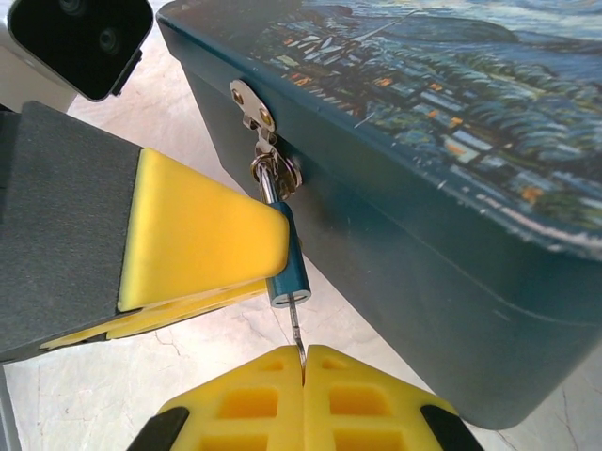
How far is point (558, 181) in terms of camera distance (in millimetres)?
49

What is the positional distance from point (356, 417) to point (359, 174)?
43 mm

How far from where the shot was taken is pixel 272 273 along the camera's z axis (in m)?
0.091

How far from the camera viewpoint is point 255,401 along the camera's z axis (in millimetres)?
73

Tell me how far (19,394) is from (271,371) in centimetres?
36.6

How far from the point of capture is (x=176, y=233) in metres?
0.079

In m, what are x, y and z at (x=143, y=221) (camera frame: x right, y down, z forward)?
(-0.032, -0.001, 0.077)

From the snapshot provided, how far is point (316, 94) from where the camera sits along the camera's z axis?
0.252 feet

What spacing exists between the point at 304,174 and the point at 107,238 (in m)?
0.052

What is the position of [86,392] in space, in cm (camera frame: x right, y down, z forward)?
(-15.9, 12.5, 27.6)

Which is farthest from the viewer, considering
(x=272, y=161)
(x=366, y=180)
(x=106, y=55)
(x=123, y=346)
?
(x=123, y=346)

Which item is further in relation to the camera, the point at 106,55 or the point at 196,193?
the point at 106,55

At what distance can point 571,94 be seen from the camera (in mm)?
60

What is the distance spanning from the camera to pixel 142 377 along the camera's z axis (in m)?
0.249

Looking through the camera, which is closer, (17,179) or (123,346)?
(17,179)

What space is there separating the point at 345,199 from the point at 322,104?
0.083 ft

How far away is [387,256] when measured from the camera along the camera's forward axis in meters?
0.088

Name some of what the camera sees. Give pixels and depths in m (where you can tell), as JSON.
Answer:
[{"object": "thin dark metal key", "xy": [295, 331]}, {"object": "night-sky-printed tin box", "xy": [451, 141], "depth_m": 0.058}]
